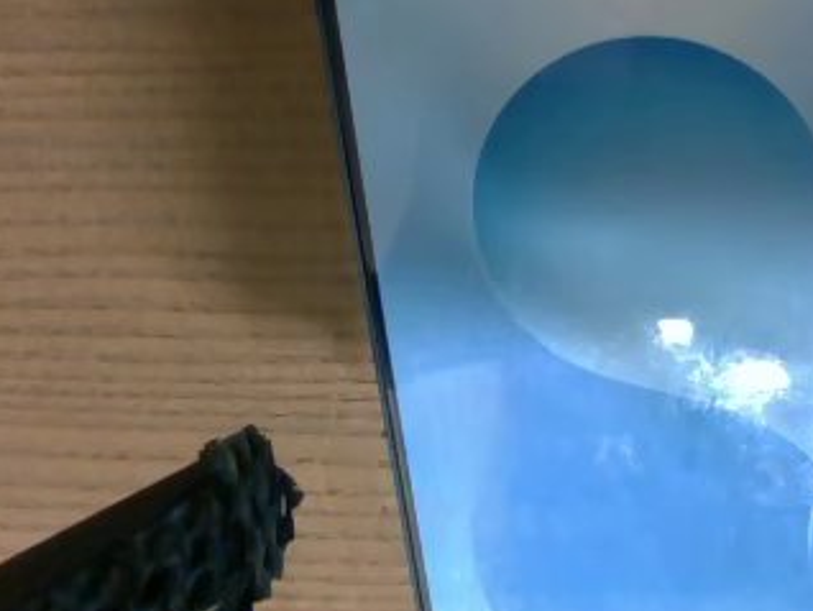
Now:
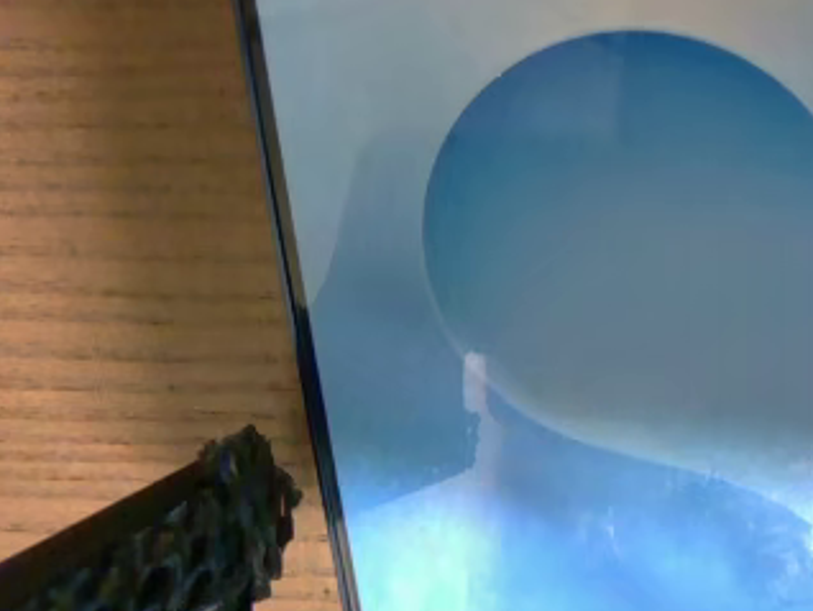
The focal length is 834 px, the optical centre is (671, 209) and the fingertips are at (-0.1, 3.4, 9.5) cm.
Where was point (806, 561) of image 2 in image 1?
[790, 475]
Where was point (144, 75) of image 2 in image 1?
[236, 72]
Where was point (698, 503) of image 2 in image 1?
[697, 426]
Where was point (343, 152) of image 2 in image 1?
[409, 140]
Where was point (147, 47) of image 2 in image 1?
[238, 49]
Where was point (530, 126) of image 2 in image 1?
[559, 114]
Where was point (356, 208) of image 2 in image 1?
[419, 184]
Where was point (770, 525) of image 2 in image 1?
[759, 445]
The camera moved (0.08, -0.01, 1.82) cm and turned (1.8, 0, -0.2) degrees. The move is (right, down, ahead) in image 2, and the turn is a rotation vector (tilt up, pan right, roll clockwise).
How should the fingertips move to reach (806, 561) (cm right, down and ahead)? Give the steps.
In image 1: (790, 475)
Lens distortion: small
Without the rotation = (790, 475) rotated by (-1.8, 0, 0.2) degrees = (790, 505)
Disparity in y = 505 - 561 = -56 px
Pixels from centre = 505 - 209 = 296 px
Depth = (focal length * move down - pixels from centre * move ahead) / disparity = (834 * (-0.01) - 296 * 1.82) / (-56) = (-8.34 - 538.72) / (-56) = -547.06 / (-56) = 9.8 cm
Right of the camera = (x - centre x) * depth / focal length = (806 - 671) * 9.8 / 834 = 1.6 cm
Down from the camera = (y - centre y) * depth / focal length = (561 - 209) * 9.8 / 834 = 4.1 cm
Offset = (right, down, depth) - fingertips = (1.6, 4.1, 9.8) - (-0.1, 3.4, 9.5) = (1.7, 0.7, 0.3) cm
Between the fingers? yes
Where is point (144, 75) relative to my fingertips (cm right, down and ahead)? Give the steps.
In image 1: (236, 72)
Lens distortion: small
Without the rotation = (236, 72) rotated by (-1.8, 0, 0.2) degrees = (238, 97)
Disparity in x = 238 - 144 = 94 px
Pixels from centre = 238 - 671 = -433 px
Depth = (focal length * move right - pixels from centre * move ahead) / disparity = (834 * 0.08 - (-433) * 1.82) / 94 = (66.72 - (-788.06)) / 94 = 854.78 / 94 = 9.1 cm
Right of the camera = (x - centre x) * depth / focal length = (144 - 671) * 9.1 / 834 = -5.8 cm
Down from the camera = (y - centre y) * depth / focal length = (75 - 209) * 9.1 / 834 = -1.5 cm
Offset = (right, down, depth) - fingertips = (-5.8, -1.5, 9.1) - (-0.1, 3.4, 9.5) = (-5.7, -4.9, -0.4) cm
Between the fingers? no
